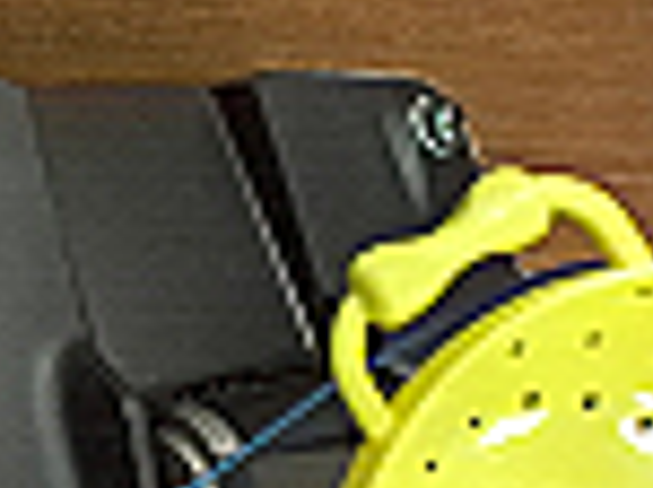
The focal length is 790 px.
Estimate depth: the spot at [230, 187]. (Unit: mm)
About 621 mm
Give me the depth of the spot at [56, 196]. (Unit: mm)
About 525 mm
Is the spot at [187, 274] more distant from the camera than 1000 mm?
No
How far off is the spot at [117, 265] from whoever took this picture? (Unit: mm)
About 529 mm
